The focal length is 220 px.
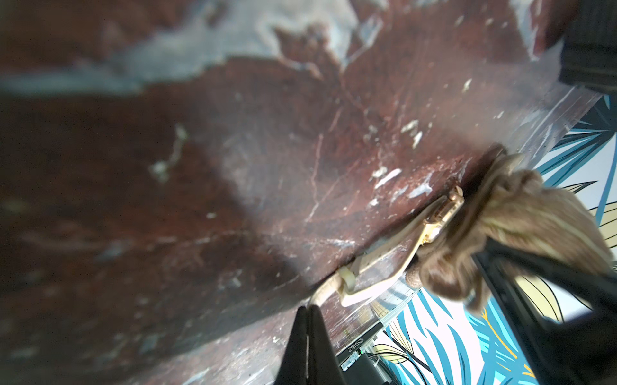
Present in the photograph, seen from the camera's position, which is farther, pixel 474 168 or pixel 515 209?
pixel 474 168

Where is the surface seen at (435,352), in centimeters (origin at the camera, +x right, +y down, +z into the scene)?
(34.1, 40.2, 57.5)

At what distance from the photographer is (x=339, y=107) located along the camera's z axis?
0.044 metres

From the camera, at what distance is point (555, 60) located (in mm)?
104

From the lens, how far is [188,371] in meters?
0.076

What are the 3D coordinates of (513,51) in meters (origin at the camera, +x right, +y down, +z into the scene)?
(0.070, -0.045, 0.073)

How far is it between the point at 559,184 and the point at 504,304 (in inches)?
18.82

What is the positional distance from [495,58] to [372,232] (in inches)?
2.84

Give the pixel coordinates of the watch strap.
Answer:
(377, 259)

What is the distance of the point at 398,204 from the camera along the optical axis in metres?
0.097

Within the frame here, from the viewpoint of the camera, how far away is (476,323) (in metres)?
0.510

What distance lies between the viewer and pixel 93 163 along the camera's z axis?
27 mm

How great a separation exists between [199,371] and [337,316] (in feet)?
0.357

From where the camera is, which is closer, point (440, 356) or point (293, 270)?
point (293, 270)

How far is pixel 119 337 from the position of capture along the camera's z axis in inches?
1.84

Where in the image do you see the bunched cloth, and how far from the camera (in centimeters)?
[494, 226], 12.3 centimeters

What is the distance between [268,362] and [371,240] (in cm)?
9.6

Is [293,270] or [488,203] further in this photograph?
[488,203]

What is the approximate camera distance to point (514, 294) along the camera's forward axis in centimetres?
12.4
